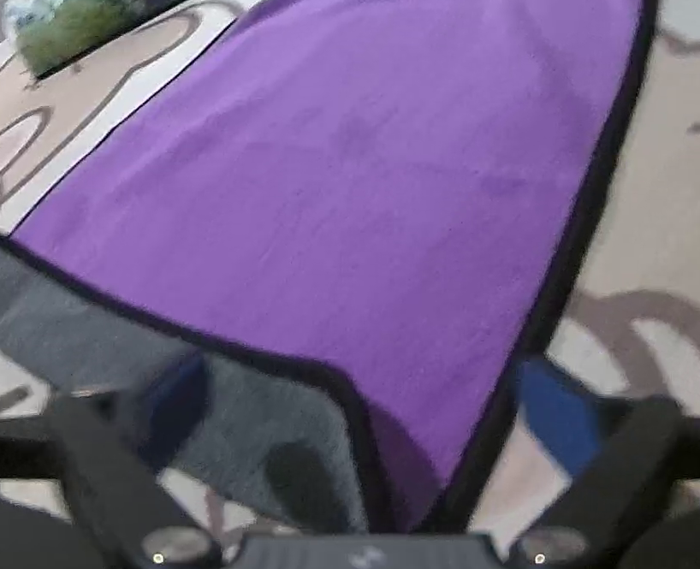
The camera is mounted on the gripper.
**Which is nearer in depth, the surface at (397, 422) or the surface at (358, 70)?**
The surface at (397, 422)

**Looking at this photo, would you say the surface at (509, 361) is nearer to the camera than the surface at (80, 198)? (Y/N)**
Y

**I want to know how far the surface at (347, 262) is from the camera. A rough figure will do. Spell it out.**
Twenty-four centimetres

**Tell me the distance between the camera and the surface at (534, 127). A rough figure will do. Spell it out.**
Twenty-six centimetres

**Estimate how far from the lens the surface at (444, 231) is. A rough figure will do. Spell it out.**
Twenty-three centimetres

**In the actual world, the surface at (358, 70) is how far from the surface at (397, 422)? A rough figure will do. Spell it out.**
Twenty-one centimetres

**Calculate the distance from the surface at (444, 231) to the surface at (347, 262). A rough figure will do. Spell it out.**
Four centimetres

